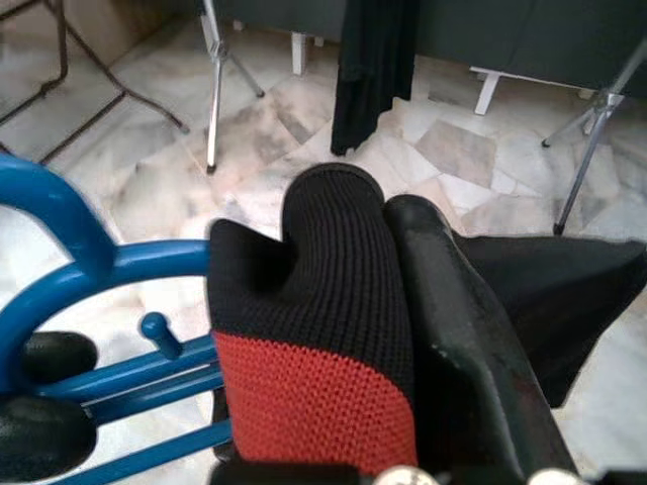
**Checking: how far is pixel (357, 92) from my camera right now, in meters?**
About 1.122m.

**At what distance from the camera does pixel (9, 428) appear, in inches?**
About 3.9in.

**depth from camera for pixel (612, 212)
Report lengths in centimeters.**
About 118.1cm.

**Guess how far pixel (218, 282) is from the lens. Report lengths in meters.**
About 0.071m.

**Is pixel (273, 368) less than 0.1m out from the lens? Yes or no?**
Yes.

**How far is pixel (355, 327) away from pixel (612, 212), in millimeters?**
About 1396mm.

